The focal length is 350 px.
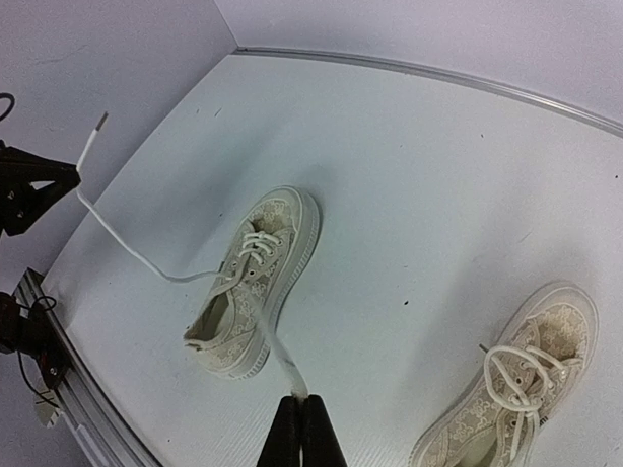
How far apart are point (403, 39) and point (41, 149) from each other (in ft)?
2.365

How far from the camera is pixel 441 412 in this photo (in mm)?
301

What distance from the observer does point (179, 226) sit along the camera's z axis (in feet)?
1.737

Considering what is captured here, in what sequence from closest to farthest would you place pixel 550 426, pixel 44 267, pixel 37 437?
pixel 550 426 → pixel 37 437 → pixel 44 267

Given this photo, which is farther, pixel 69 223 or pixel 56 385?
pixel 69 223

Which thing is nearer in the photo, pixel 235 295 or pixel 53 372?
pixel 235 295

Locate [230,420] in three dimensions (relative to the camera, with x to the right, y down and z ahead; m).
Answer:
(-0.092, 0.217, 0.357)

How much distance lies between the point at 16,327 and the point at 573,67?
96.9 centimetres

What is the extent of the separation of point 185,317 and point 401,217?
313 mm

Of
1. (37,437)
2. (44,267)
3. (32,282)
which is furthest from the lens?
(44,267)

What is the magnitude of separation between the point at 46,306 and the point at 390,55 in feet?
2.699

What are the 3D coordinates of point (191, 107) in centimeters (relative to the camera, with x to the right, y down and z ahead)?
(-26.2, -27.6, 70.2)

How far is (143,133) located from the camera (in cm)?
71.9

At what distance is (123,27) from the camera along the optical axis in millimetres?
580

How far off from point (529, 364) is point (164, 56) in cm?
86.9

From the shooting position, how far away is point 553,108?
0.428 m

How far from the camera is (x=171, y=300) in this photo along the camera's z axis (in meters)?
0.464

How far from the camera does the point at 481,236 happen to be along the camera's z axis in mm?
377

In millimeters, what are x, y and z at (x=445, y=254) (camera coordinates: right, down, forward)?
(154, 24, 381)

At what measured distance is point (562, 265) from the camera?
32.7 centimetres

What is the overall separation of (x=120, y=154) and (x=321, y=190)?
1.639 ft

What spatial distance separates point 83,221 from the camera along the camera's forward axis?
25.04 inches

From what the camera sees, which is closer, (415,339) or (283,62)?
(415,339)
